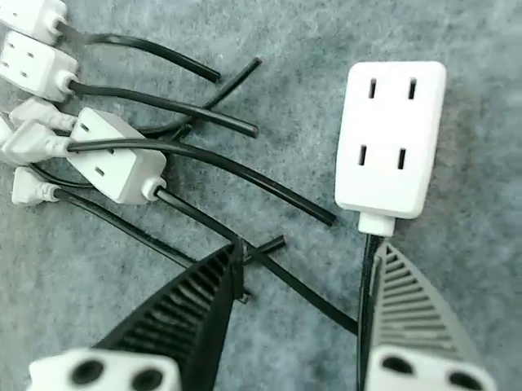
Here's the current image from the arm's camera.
From one end to the other, the socket block at (391, 138) is roughly 2.2 in.
The z-distance from the camera to the socket block at (391, 138) is 4.6 in.
The real-world width of the socket block at (391, 138) is close to 1.2 in.
